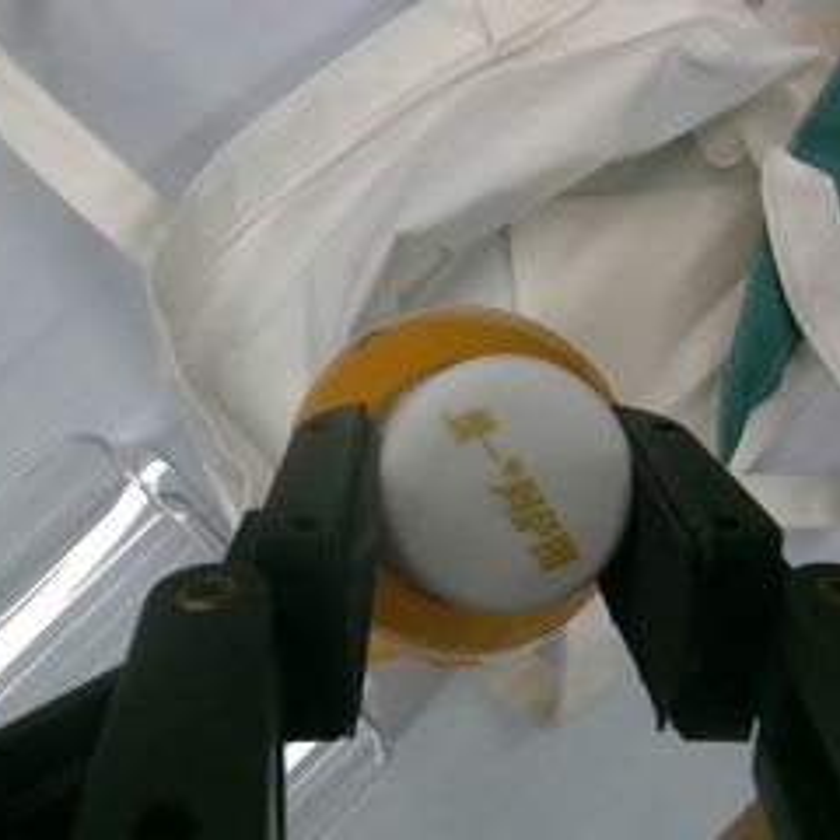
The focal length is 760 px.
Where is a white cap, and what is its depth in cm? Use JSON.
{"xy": [502, 470], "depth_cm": 9.1}
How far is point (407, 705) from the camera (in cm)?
32.7
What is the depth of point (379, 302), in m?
0.262
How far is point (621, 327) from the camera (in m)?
0.341
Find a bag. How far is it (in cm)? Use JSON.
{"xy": [631, 103], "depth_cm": 26.4}
